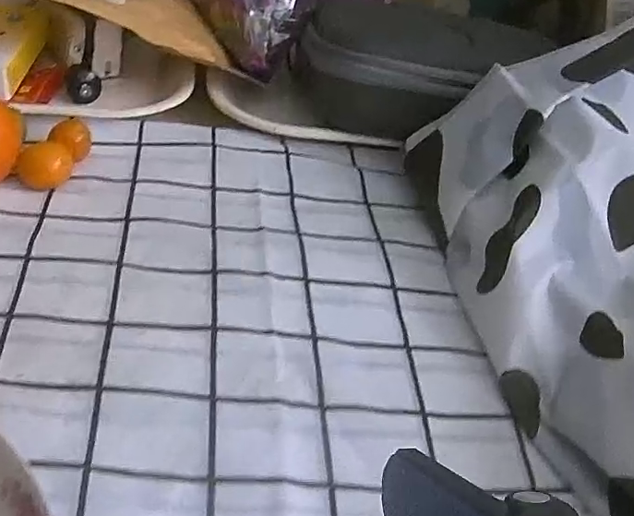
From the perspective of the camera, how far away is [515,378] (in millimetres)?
316

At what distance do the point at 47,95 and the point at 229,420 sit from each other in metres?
0.291

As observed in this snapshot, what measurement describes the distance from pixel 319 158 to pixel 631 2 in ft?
0.955

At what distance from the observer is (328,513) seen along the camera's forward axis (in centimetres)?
24.7

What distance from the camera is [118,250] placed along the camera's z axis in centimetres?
34.2

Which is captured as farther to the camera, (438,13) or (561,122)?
(438,13)

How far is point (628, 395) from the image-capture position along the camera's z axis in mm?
282

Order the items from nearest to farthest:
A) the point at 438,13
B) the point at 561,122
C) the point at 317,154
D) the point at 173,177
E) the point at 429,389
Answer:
the point at 429,389 < the point at 561,122 < the point at 173,177 < the point at 317,154 < the point at 438,13

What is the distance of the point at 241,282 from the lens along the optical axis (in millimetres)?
339

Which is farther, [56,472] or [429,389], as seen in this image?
[429,389]

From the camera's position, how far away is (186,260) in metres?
0.343

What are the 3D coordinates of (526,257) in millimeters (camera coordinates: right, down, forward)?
(105, -1, 335)

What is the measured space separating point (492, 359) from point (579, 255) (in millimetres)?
71

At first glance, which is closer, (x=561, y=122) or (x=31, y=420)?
(x=31, y=420)

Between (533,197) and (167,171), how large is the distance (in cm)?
21.2

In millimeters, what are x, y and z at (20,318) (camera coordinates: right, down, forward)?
(-133, 27, 292)

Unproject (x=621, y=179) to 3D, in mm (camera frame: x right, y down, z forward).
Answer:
(165, -42, 343)

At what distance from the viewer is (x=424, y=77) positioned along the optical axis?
1.378 feet

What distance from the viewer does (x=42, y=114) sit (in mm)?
425

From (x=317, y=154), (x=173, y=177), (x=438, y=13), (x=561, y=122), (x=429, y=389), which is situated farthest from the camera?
(x=438, y=13)

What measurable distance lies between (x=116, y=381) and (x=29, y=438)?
1.79 inches

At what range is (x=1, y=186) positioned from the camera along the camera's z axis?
1.196 feet

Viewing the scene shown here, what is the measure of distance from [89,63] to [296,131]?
0.544 ft
